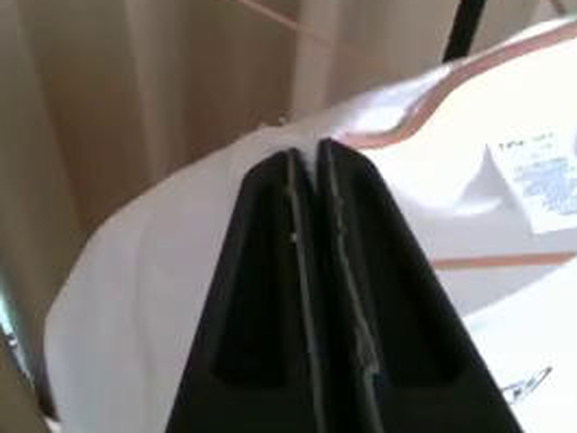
Q: What depth does the camera see pixel (16, 399) at? In inches, please. Return JSON.
A: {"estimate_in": 40.4}
Q: Tell me the distance from the viewpoint to pixel (353, 70). In inches, please. Return JSON.
A: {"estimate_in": 35.5}
Q: Is pixel (253, 116) nearer the camera than pixel (59, 114), or is it the reverse? Return JSON.
A: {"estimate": "pixel (59, 114)"}
Q: How far back from the lens is pixel (249, 35)? In inches, please. Return JSON.
A: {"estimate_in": 30.1}
Q: How far into the scene is pixel (9, 62), counting from the camera? In inches, please. Return JSON.
A: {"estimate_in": 24.5}
